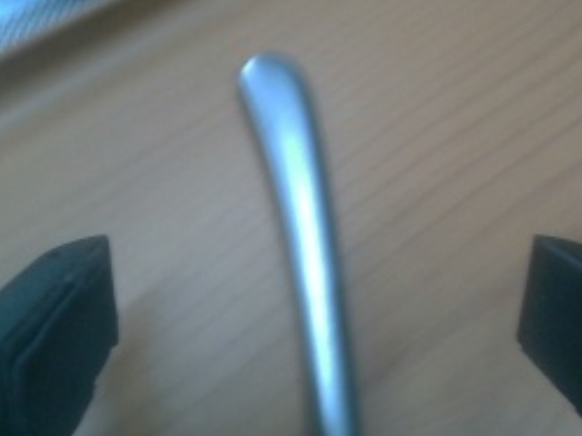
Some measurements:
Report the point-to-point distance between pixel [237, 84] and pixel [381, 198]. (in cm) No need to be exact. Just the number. 5
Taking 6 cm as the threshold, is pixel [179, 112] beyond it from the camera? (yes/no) Yes
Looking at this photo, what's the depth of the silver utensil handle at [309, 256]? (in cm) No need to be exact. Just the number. 13
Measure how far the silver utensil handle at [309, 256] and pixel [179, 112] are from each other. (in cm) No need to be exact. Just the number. 5
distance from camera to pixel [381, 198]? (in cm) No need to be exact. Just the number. 14
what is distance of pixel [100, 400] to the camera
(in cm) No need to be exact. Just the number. 11
